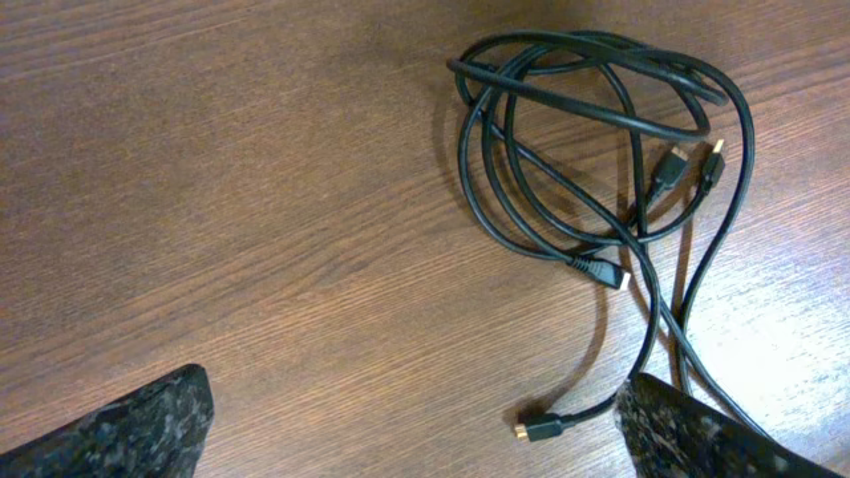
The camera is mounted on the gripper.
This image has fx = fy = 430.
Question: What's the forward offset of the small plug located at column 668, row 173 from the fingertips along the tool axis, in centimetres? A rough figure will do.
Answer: 20 centimetres

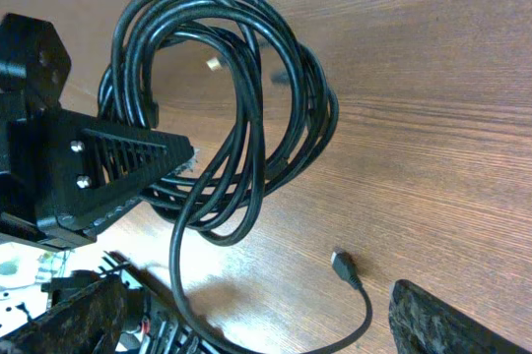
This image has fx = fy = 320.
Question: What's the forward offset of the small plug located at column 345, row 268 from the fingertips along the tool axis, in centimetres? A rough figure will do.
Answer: 20 centimetres

